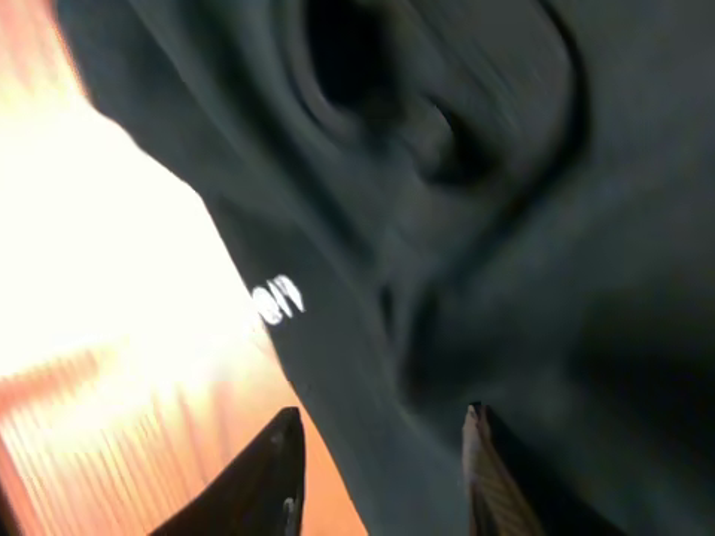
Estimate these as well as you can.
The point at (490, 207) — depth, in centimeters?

~12.0 centimeters

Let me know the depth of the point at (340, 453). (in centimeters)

~17.1 centimeters

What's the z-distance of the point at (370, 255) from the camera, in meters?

~0.140 meters

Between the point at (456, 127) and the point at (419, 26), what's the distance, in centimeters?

~2.7 centimeters

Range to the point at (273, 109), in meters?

~0.135 meters

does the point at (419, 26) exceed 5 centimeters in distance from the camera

Yes

